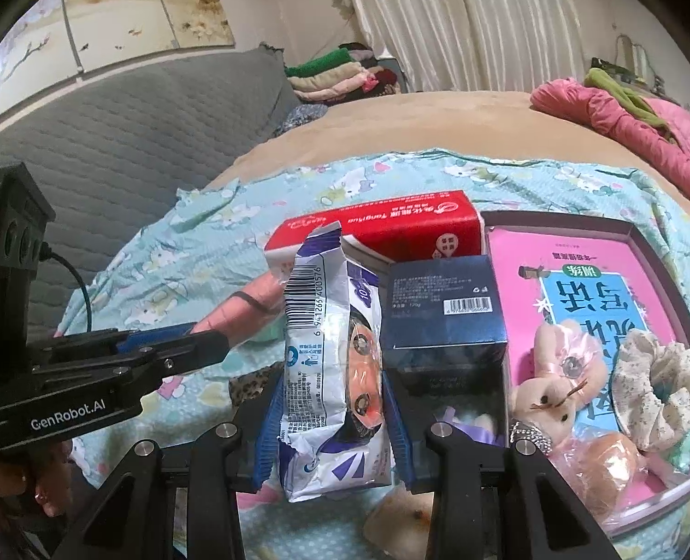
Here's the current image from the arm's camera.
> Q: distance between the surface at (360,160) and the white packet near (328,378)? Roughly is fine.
56 centimeters
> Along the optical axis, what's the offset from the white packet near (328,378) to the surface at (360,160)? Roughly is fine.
48 centimeters
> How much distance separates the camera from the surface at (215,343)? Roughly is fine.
14 centimeters
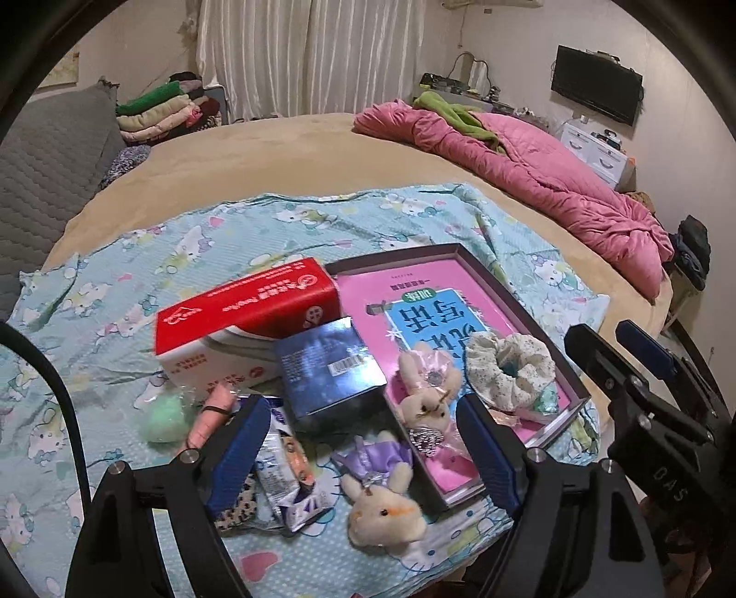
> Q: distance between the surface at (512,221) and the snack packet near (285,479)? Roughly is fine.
63 centimeters
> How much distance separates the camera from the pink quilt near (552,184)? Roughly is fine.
60 centimeters
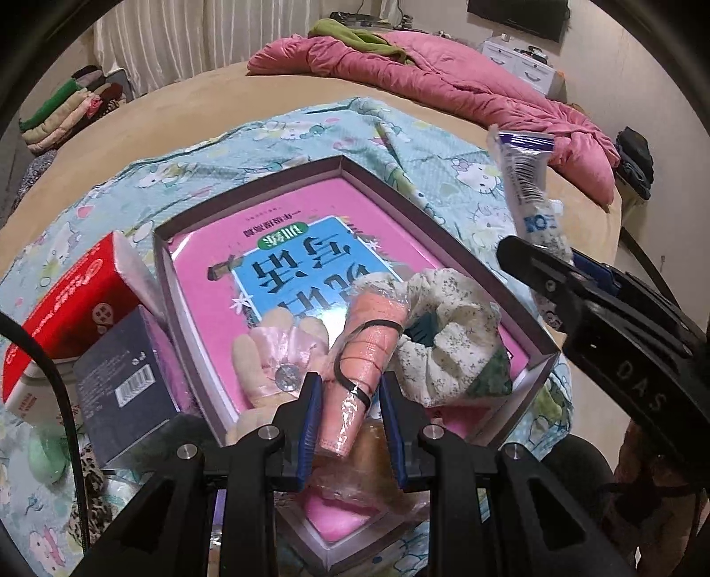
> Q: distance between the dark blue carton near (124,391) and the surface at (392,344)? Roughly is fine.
15 centimeters
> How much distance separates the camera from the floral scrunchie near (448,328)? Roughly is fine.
16 centimeters
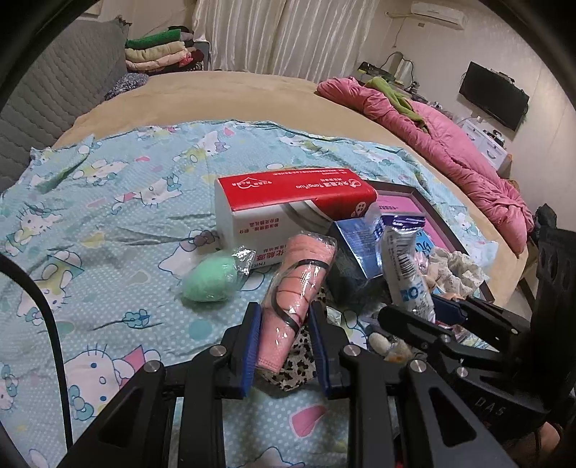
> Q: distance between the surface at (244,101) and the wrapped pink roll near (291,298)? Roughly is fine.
78 centimeters
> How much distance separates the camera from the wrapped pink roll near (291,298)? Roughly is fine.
12 centimeters
